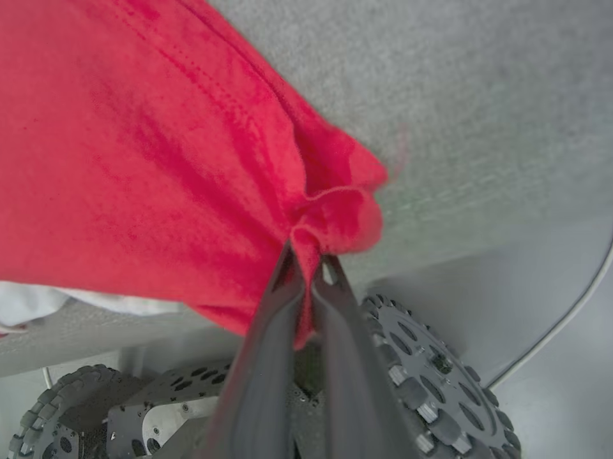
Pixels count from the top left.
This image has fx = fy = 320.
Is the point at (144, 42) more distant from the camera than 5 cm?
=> yes
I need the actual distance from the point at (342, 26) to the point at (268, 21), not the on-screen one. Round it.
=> 2 cm
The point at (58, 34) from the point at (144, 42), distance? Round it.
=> 3 cm
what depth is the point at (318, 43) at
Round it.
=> 9 cm
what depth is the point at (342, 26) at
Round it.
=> 9 cm
